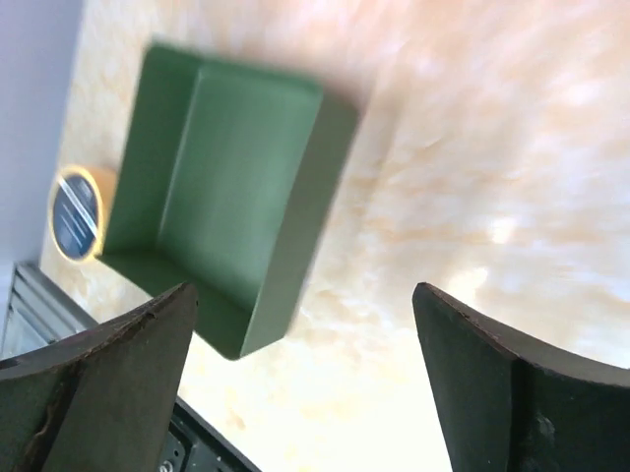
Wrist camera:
Query: What's the sideways direction that gets the gripper clear of the green tray at (226, 198)? Answer in JSON.
Result: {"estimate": "right"}
Query: To put the round yellow-rimmed disc where the green tray at (226, 198) is, should it go right or left in the photo? Answer in JSON.
Result: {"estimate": "right"}
Query: If the gripper travels 50 centimetres the way it's pointing, do its fingertips stop short of the point level with the round yellow-rimmed disc? Answer in JSON.
Result: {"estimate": false}
